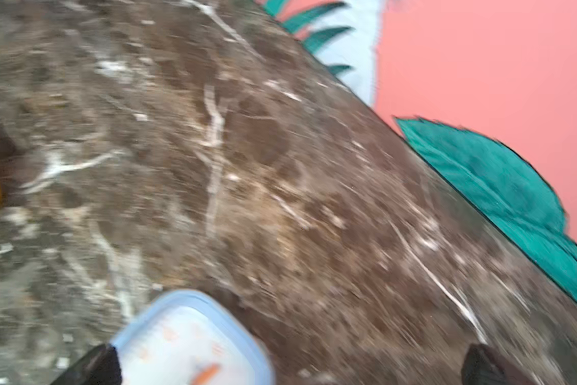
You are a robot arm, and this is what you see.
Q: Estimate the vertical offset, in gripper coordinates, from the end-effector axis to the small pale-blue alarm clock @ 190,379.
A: 9.5 cm down.
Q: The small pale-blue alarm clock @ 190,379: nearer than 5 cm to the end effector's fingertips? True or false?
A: False.
